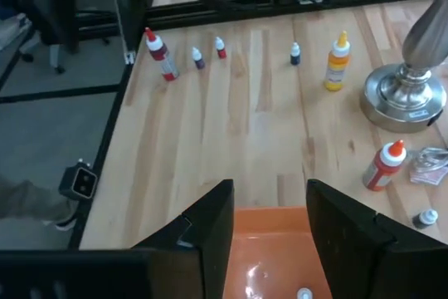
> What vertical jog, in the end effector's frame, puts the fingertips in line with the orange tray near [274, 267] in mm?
down: 229
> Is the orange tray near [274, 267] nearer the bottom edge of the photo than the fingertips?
yes
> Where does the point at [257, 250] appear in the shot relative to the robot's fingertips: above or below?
below
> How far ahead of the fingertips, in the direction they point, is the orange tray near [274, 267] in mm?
196
